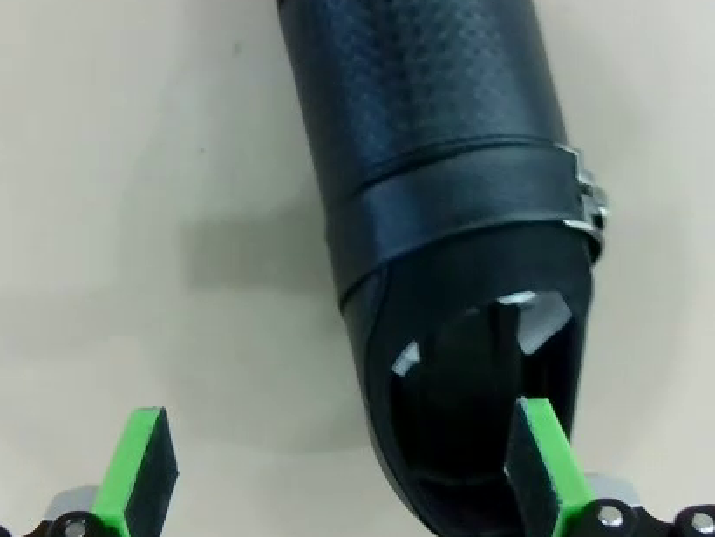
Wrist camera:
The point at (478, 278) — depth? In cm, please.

About 15.3 centimetres

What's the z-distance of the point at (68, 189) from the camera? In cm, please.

About 22.7 centimetres

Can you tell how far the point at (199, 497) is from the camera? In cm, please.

About 28.8 centimetres

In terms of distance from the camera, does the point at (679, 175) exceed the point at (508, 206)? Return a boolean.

True

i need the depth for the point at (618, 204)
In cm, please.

About 25.4 centimetres

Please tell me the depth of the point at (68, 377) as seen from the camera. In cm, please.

About 25.7 centimetres

